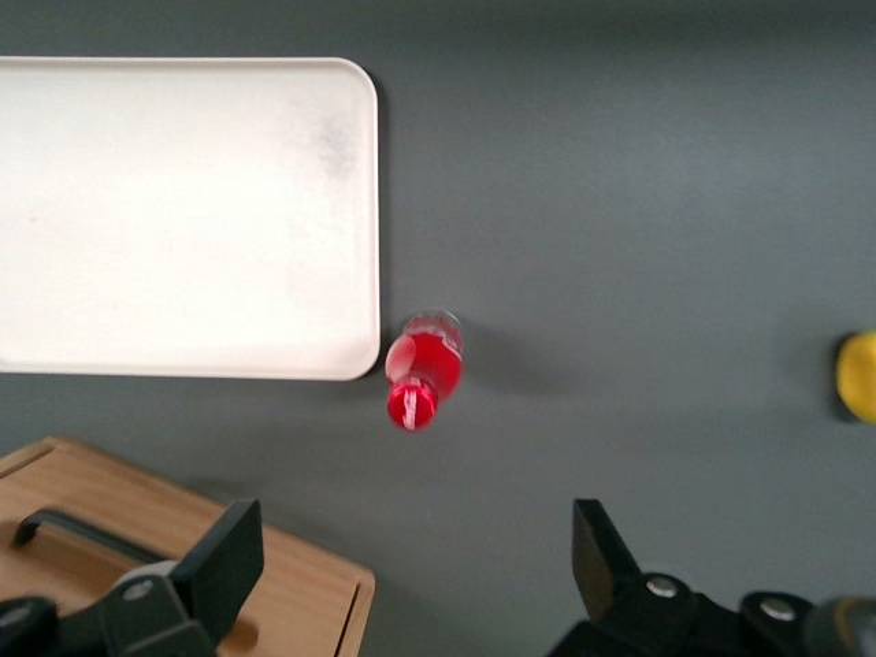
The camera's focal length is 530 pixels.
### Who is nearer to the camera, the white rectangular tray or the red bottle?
the red bottle

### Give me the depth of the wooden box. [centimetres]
about 44.3 cm

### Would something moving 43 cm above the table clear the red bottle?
yes

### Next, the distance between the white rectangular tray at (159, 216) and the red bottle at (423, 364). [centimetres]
about 29.0 cm

